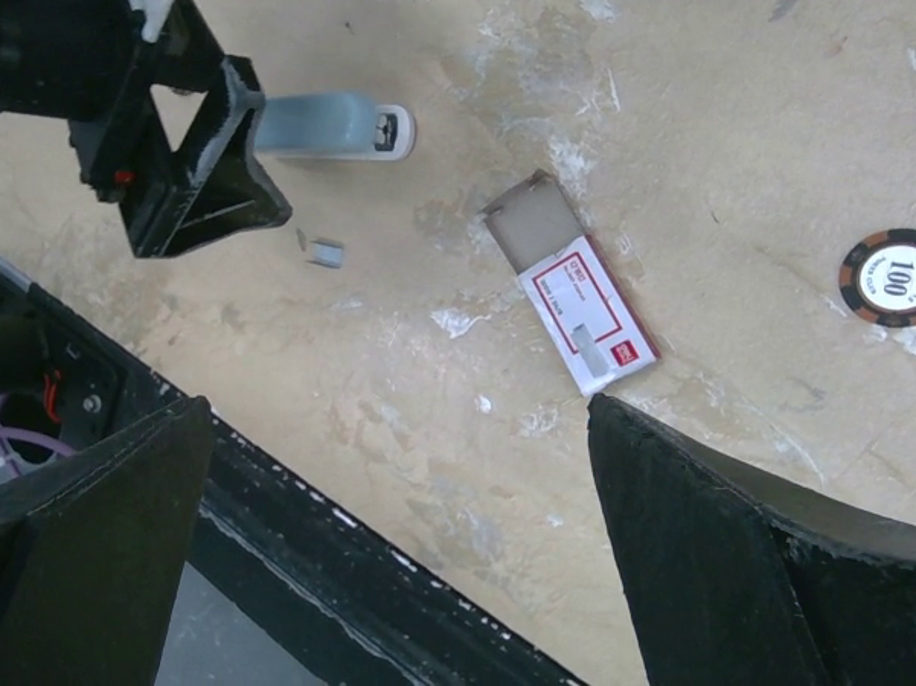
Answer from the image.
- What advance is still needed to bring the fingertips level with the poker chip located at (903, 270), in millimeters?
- 114 millimeters
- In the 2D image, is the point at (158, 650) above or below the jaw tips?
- below
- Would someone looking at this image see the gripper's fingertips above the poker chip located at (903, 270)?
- no
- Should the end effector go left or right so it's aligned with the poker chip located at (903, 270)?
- right
